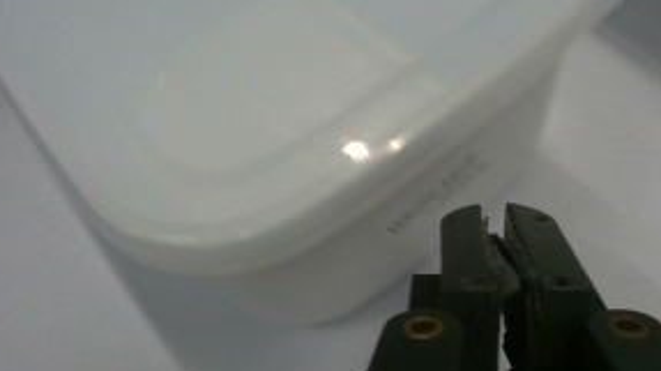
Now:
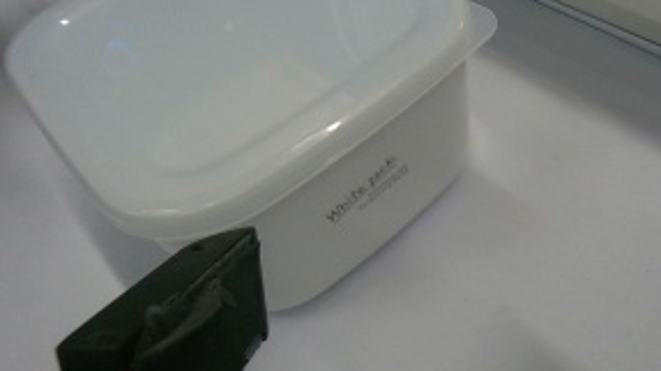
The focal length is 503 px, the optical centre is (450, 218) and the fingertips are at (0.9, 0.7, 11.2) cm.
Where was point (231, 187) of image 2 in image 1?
[276, 211]
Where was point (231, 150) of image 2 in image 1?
[272, 152]
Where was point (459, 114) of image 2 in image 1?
[549, 95]
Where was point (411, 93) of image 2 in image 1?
[515, 80]
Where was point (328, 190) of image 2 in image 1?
[397, 200]
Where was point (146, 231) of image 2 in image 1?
[153, 260]
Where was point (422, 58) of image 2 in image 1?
[534, 32]
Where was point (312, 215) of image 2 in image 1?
[374, 229]
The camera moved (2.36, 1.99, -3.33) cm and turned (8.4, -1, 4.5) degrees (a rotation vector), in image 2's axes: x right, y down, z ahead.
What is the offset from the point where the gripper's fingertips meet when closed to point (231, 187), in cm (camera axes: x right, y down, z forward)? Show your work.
Same point in image 1: (276, 211)
Lens distortion: small
Corrected for the turn = (276, 211) rotated by (-8.4, 1, -4.5) degrees = (287, 298)
Parallax in y = 298 - 187 = 111 px
Pixels from centre = 298 - 218 = 80 px
Depth = (focal length * move down - pixels from centre * move ahead) / parallax = (503 * 1.99 - 80 * (-3.33)) / 111 = (1000.97 - (-266.4)) / 111 = 1267.37 / 111 = 11.4 cm
Right of the camera = (x - centre x) * depth / focal length = (231 - 450) * 11.4 / 503 = -5.0 cm
Down from the camera = (y - centre y) * depth / focal length = (187 - 218) * 11.4 / 503 = -0.7 cm
Offset = (right, down, depth) - fingertips = (-5.0, -0.7, 11.4) - (0.9, 0.7, 11.2) = (-5.9, -1.4, 0.2) cm
Between the fingers? no
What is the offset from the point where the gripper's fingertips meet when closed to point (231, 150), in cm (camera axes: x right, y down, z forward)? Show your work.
Same point in image 1: (272, 152)
Lens distortion: small
Corrected for the turn = (272, 152) rotated by (-8.4, 1, -4.5) degrees = (281, 240)
Parallax in y = 240 - 150 = 90 px
Pixels from centre = 240 - 218 = 22 px
Depth = (focal length * move down - pixels from centre * move ahead) / parallax = (503 * 1.99 - 22 * (-3.33)) / 90 = (1000.97 - (-73.26)) / 90 = 1074.23 / 90 = 11.9 cm
Right of the camera = (x - centre x) * depth / focal length = (231 - 450) * 11.9 / 503 = -5.2 cm
Down from the camera = (y - centre y) * depth / focal length = (150 - 218) * 11.9 / 503 = -1.6 cm
Offset = (right, down, depth) - fingertips = (-5.2, -1.6, 11.9) - (0.9, 0.7, 11.2) = (-6.1, -2.3, 0.7) cm
Between the fingers? no
